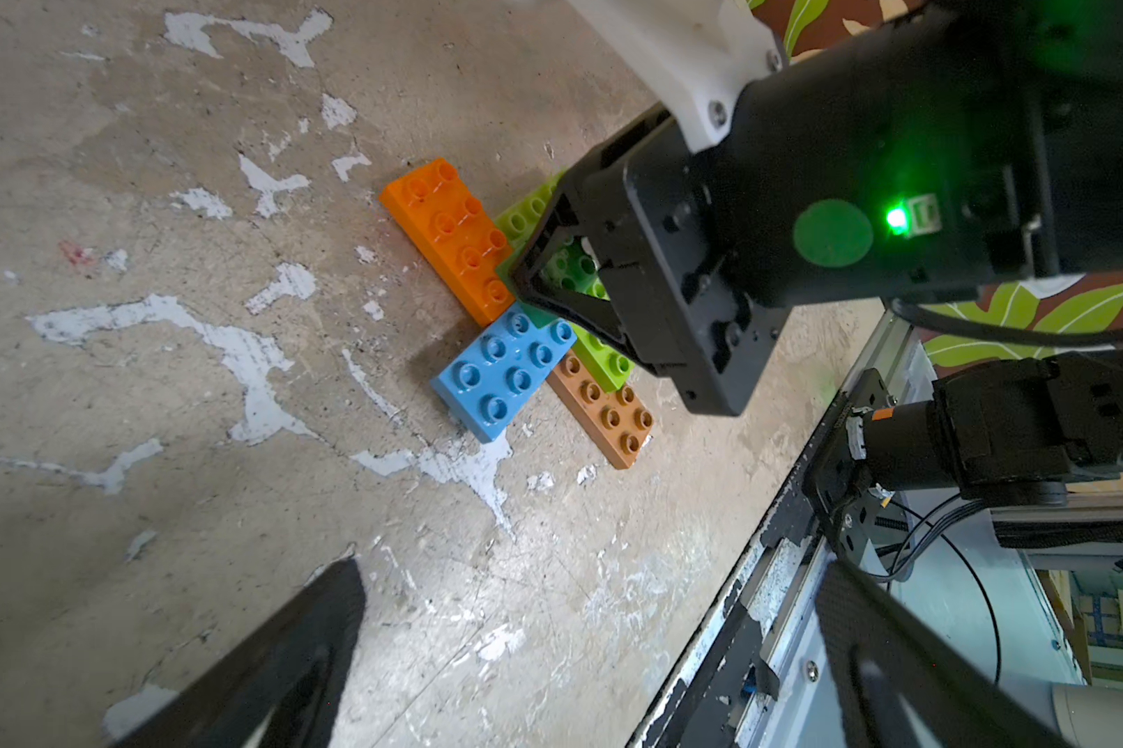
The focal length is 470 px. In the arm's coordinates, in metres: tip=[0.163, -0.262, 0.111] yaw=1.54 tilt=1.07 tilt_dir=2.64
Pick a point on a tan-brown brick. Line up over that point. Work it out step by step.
Tan-brown brick: pixel (606, 412)
Spot straight below the gripper: (415, 574)
Gap right in the picture: about 0.080 m
Gap up in the picture: about 0.065 m
Picture right, in the arm's axes = (cos(yaw), sin(yaw)) = (cos(1.54), sin(1.54)) = (0.031, 1.000)
Picture up, in the arm's axes = (-sin(yaw), cos(yaw)) = (-1.000, 0.031)
Move = gap right * picture right + gap up * picture up = 0.080 * (0.031, 1.000) + 0.065 * (-1.000, 0.031) = (-0.063, 0.082) m
Target = tip + move = (0.163, -0.262) + (-0.063, 0.082) = (0.100, -0.180) m
Distance to move = sqrt((-0.063)^2 + 0.082^2) = 0.103 m
Already lined up (within 0.02 m)? 0.103 >= 0.02, so no
